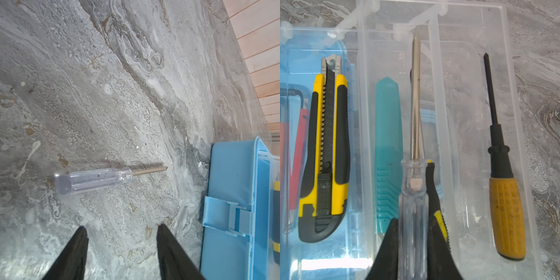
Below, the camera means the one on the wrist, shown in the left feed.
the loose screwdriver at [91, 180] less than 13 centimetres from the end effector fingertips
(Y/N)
Y
